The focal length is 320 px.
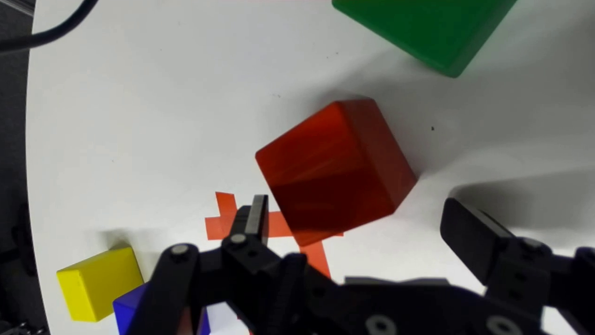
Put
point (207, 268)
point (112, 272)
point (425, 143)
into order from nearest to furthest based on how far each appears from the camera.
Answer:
1. point (207, 268)
2. point (425, 143)
3. point (112, 272)

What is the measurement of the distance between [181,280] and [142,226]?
0.236 m

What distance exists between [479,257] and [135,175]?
10.70 inches

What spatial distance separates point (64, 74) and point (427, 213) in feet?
1.166

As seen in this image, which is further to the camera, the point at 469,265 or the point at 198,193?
the point at 198,193

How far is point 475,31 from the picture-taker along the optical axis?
98 mm

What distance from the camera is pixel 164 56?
240mm

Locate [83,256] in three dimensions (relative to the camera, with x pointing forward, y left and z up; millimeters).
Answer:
(374, 253, -106)

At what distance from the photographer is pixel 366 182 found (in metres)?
0.123

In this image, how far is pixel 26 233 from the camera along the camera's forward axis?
2201mm

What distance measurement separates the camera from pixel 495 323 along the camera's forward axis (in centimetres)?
7.0

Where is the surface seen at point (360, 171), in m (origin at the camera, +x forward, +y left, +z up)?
(0.124, -0.024, -0.002)

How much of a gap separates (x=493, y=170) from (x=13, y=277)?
3629mm

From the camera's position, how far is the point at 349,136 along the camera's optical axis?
0.123 metres

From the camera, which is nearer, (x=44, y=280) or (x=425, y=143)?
(x=425, y=143)

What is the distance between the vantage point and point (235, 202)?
0.761 feet

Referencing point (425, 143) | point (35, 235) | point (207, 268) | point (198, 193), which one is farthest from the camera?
point (35, 235)

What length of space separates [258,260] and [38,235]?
476 mm

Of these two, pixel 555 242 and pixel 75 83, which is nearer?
pixel 555 242

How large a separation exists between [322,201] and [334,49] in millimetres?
87

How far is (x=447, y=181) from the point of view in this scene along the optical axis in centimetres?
15.7

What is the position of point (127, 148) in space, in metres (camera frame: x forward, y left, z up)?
(0.286, 0.154, 0.017)

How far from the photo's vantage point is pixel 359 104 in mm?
143
